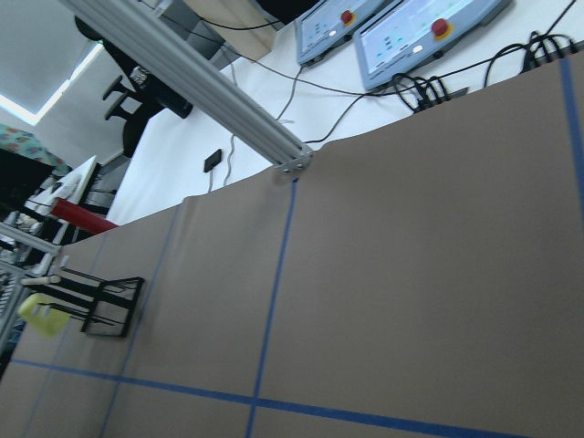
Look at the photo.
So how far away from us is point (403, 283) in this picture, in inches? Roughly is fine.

19 in.

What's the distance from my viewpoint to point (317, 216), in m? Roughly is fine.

0.63 m.

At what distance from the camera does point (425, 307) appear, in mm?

446 mm.

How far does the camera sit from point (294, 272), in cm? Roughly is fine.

61 cm.

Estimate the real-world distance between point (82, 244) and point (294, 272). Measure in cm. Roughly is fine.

102 cm.

